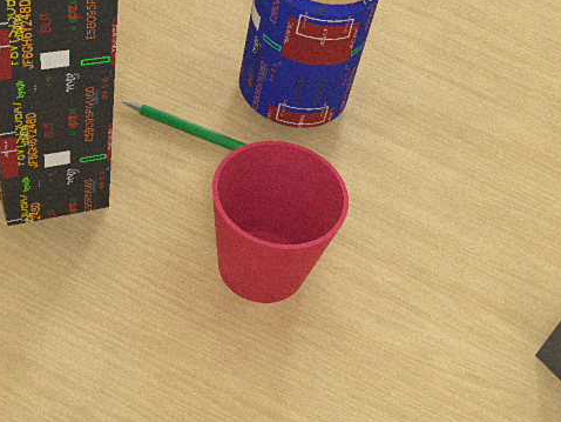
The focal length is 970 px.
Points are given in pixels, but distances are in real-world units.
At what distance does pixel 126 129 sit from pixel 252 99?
0.305 feet

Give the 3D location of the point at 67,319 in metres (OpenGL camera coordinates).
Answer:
(-0.127, -0.064, -0.586)

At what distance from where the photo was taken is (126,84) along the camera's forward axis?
713 millimetres

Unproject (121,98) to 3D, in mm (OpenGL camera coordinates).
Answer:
(-113, 80, -703)

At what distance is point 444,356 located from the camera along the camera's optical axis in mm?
613

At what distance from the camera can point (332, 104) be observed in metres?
0.699

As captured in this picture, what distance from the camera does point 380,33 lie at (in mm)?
796

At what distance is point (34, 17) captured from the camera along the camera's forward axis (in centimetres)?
49.7

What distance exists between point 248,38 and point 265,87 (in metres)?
0.036

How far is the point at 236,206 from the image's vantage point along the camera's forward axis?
24.36 inches

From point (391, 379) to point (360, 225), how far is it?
0.390ft

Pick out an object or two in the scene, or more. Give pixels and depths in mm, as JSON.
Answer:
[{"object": "box", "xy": [44, 39], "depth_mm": 510}, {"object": "jar", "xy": [310, 19], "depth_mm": 628}, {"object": "pen", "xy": [184, 126], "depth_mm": 688}]

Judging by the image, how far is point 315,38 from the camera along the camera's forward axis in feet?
2.100

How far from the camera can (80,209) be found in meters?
0.632
